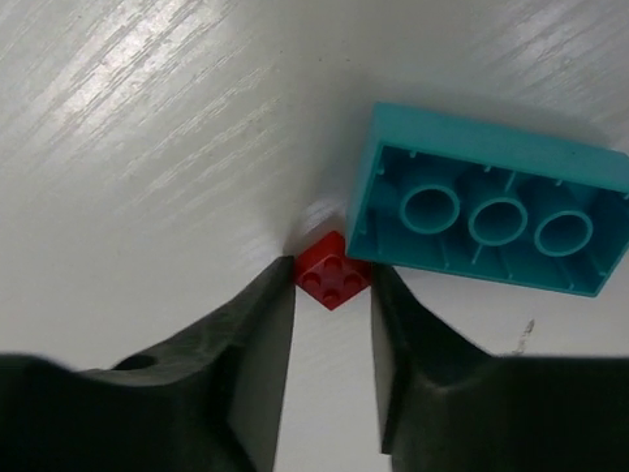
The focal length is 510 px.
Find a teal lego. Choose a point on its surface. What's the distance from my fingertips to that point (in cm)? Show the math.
Where the fingertips would meet: pixel (331, 269), depth ≈ 14.9 cm
Teal lego: pixel (465, 197), depth ≈ 11.5 cm
Forward = object depth - fingertip depth = 11.5 - 14.9 = -3.4 cm
Right of the fingertips ≈ 3.2 cm
Down from the fingertips ≈ -2.0 cm
Distance = √(forward² + right² + down²) = √((-3.4)² + 3.2² + (-2.0)²) = 5.1 cm
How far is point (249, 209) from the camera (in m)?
0.138
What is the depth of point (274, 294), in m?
0.112
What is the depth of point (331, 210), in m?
0.138
